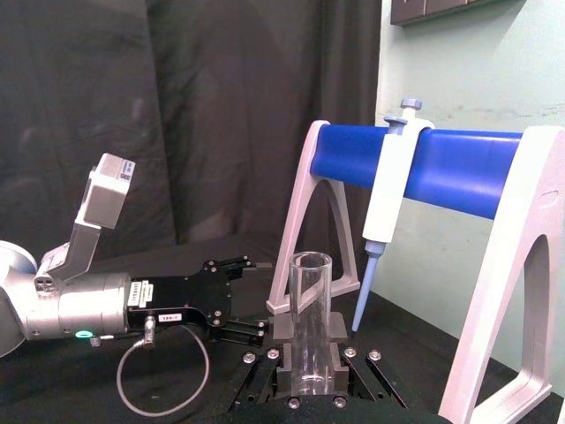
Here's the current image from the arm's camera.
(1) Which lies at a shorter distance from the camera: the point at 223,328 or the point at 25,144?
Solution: Should be the point at 223,328.
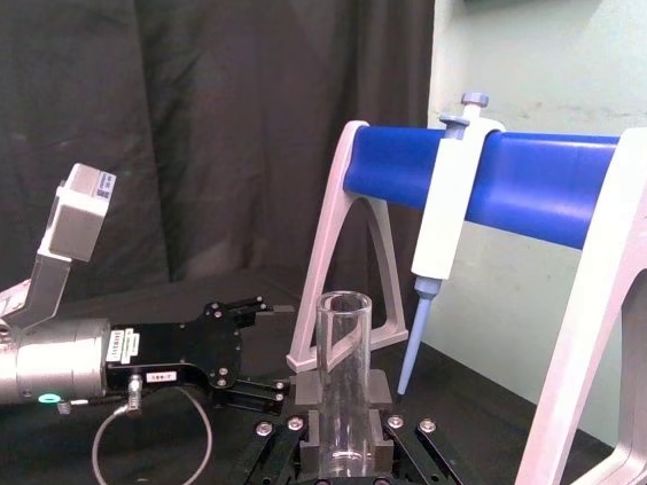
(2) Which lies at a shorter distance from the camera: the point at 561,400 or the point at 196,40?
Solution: Should be the point at 561,400.
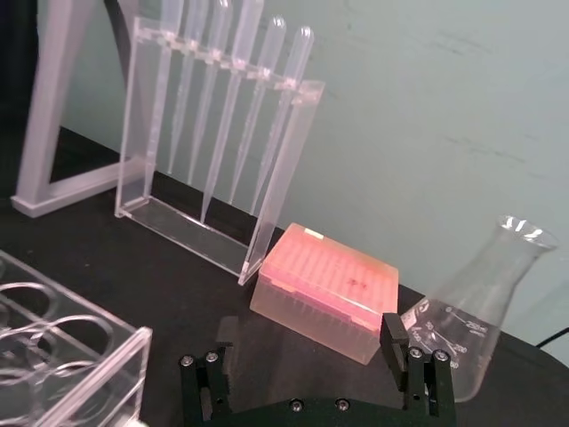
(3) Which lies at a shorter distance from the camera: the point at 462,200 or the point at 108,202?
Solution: Should be the point at 108,202.
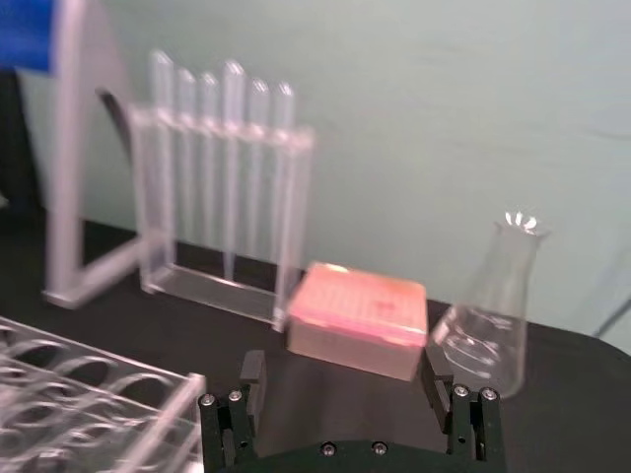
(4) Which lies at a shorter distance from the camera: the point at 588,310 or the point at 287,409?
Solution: Should be the point at 287,409.
